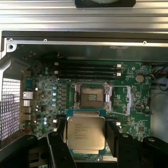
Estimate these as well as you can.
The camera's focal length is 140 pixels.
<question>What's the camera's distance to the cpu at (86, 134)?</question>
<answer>13.5 cm</answer>
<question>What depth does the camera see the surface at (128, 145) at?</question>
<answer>8.9 cm</answer>
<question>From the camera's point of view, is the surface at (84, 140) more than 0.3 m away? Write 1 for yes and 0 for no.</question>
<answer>0</answer>
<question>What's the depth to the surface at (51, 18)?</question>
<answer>36.5 cm</answer>
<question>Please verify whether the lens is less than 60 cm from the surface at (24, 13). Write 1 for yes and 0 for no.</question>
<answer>1</answer>
